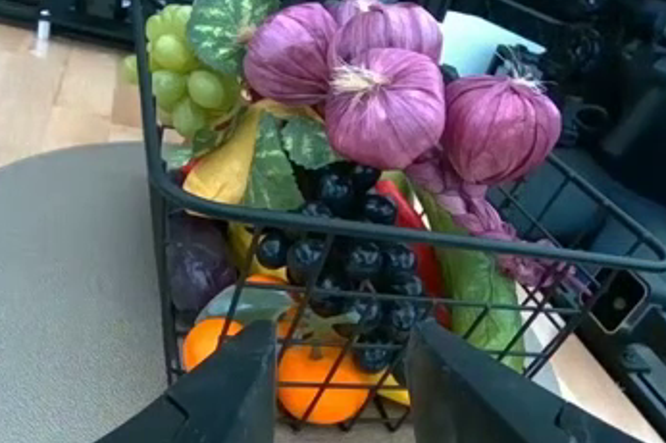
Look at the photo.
Q: Along the approach direction, how far must the gripper still advance to reach the orange at (322, 378)?
A: About 0.156 metres.
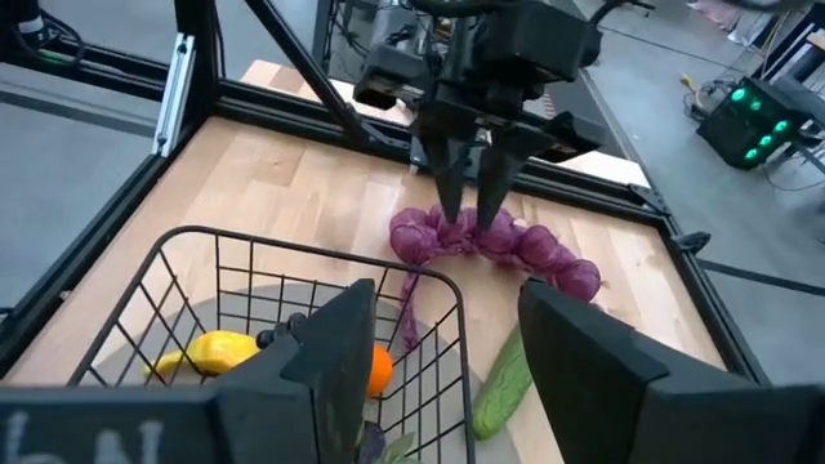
Q: Along the approach direction, how far must the gripper still advance to reach the cucumber at (500, 379)?
A: About 0.218 metres.
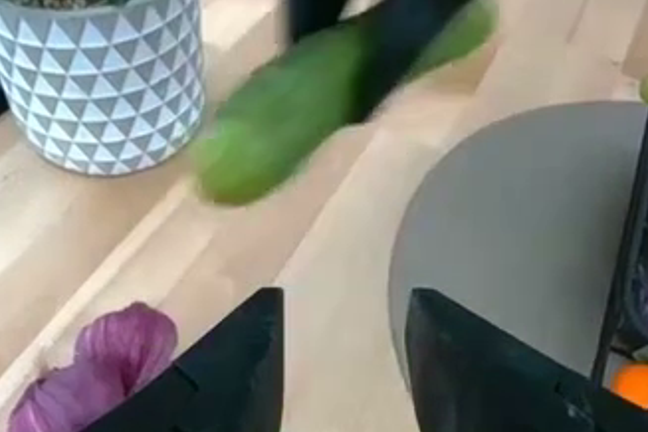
Q: Along the approach direction, how far must the gripper still advance to reach the green plant at (90, 52)?
A: About 0.269 metres.
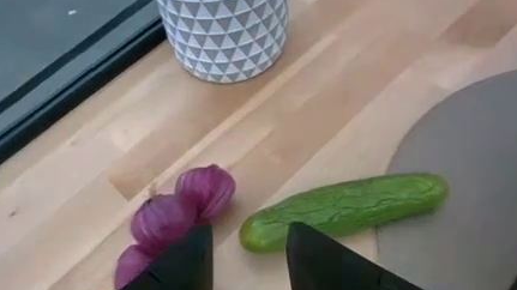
Q: Along the approach direction, how far must the gripper still advance to reach the purple grapes?
A: About 0.192 metres.
